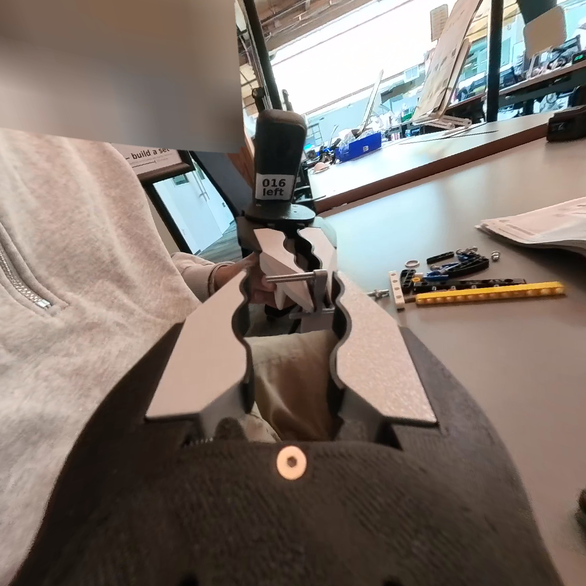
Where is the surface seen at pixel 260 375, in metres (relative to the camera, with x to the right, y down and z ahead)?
(-0.038, 0.096, 0.284)

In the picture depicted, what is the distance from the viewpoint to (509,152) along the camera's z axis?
60.5 cm

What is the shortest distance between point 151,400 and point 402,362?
73 mm

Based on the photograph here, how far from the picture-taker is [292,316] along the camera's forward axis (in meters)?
0.185

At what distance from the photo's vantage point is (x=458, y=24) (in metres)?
0.951

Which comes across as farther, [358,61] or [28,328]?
[358,61]

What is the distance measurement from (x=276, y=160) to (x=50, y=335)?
0.218 meters

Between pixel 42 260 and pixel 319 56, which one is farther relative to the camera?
pixel 319 56

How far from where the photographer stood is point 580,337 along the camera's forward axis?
158 millimetres

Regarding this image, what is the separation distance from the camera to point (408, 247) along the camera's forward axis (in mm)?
348

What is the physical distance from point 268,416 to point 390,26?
674.2 cm

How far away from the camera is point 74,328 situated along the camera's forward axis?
161 millimetres

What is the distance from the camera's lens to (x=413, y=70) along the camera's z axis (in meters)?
4.643

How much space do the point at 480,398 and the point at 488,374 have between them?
20mm

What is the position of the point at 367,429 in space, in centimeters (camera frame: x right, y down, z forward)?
(2.0, 3.7, 6.6)

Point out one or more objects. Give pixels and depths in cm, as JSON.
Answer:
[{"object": "axle", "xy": [287, 278], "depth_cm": 15.4}, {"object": "connector", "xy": [320, 285], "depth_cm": 15.9}]

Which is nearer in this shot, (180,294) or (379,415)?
(379,415)

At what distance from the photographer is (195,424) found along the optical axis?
2.43 inches
